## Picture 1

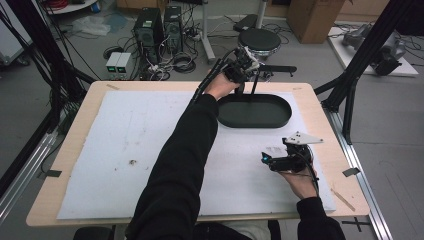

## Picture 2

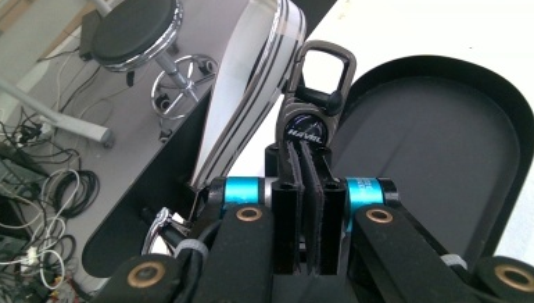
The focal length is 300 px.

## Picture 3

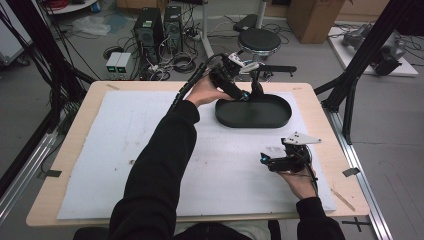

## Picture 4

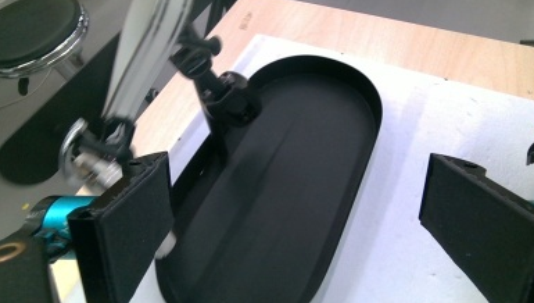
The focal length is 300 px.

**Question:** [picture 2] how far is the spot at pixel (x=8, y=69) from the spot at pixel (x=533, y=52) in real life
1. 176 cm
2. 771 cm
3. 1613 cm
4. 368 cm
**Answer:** 1

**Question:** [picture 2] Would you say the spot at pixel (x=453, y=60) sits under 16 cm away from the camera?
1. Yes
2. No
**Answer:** 2

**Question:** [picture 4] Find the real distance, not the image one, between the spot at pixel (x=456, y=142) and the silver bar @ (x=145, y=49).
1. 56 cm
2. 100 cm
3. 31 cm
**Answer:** 3

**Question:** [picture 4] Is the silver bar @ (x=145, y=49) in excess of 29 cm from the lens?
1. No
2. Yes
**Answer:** 1

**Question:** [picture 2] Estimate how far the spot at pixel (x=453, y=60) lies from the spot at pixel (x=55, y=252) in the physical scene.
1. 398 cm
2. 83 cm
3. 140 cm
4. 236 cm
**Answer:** 3

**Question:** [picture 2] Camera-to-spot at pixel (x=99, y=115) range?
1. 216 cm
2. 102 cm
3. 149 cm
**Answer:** 3

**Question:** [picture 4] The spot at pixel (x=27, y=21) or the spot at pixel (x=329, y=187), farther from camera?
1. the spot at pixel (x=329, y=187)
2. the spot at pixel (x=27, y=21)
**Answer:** 2

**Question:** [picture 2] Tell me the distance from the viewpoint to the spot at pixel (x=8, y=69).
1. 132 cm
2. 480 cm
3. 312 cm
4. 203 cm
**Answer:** 1

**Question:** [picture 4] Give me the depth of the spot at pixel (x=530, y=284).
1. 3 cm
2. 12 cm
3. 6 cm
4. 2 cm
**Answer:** 3

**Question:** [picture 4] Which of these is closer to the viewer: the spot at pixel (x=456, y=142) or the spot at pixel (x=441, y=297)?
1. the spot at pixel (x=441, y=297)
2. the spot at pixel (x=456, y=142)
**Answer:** 1

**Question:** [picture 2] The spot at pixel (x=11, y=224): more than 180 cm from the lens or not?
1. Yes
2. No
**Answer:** 2

